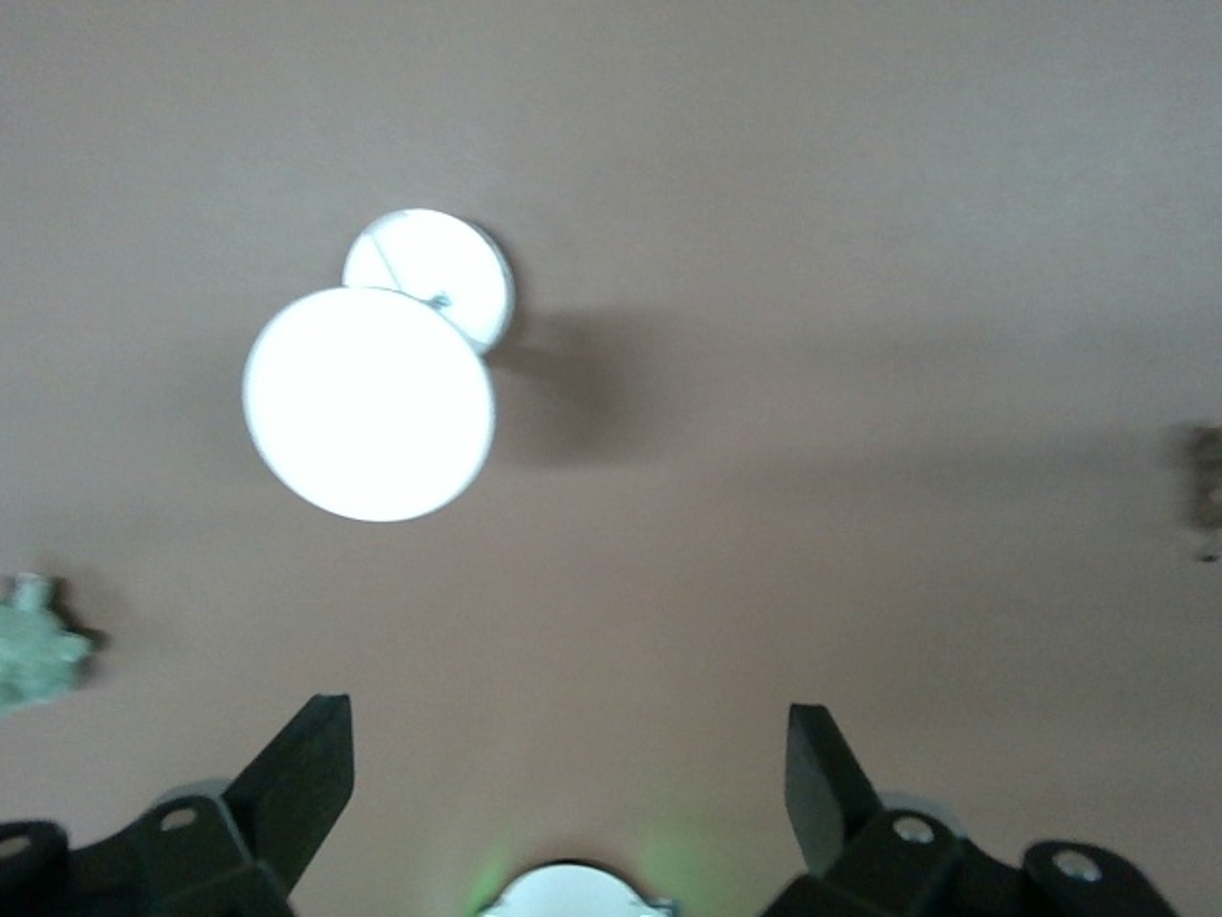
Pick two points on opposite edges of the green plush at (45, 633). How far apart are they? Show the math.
True span ≈ 10.7 cm
Edge pixels: (45, 579), (45, 702)
Span in pixels = 702 - 579 = 123 px
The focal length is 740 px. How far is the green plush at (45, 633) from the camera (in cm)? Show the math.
Depth = focal length · true span / span in pixels = 740 · 10.7 / 123 = 64.4 cm
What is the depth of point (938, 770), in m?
0.661
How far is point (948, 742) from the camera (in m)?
0.653
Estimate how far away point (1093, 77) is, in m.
0.513
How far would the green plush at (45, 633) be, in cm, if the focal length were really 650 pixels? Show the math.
Depth = focal length · true span / span in pixels = 650 · 10.7 / 123 = 56.5 cm
